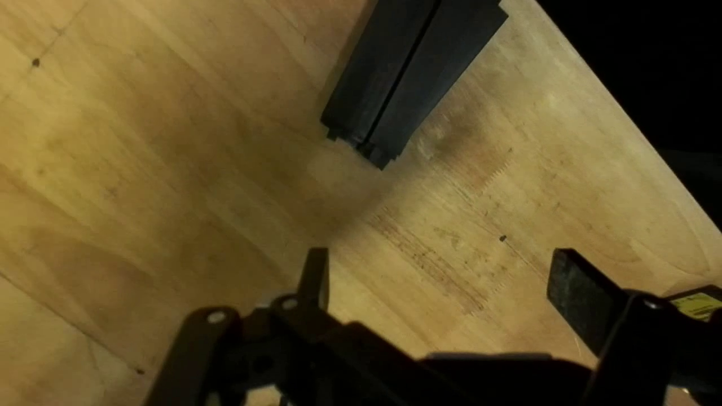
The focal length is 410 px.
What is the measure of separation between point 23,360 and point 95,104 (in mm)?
224

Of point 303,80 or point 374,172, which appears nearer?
point 303,80

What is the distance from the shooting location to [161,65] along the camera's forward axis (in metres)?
0.310

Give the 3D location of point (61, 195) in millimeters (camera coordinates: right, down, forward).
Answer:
(-235, -8, 323)

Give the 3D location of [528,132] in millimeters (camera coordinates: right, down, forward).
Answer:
(139, -62, 349)

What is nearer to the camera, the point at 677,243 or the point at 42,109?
the point at 42,109

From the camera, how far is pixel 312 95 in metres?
0.325

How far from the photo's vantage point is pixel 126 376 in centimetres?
35.8

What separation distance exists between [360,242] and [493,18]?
204mm

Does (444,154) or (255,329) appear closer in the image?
(255,329)

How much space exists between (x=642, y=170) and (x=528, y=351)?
7.65 inches

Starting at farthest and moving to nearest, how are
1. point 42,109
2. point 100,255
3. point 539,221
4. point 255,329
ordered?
point 539,221
point 100,255
point 42,109
point 255,329

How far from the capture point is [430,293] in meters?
0.372

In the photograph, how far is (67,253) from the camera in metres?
0.332

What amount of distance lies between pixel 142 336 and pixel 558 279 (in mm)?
337

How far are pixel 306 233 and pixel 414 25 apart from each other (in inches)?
7.16

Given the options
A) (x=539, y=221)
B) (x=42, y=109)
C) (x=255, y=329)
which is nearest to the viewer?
(x=255, y=329)

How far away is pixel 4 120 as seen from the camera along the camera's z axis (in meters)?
0.308

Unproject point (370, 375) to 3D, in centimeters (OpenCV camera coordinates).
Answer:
(0.1, 3.3, 8.1)

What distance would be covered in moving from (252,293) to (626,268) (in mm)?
343

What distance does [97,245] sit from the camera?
1.094 ft

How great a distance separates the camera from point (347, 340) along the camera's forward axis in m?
0.091

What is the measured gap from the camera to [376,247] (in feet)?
1.173
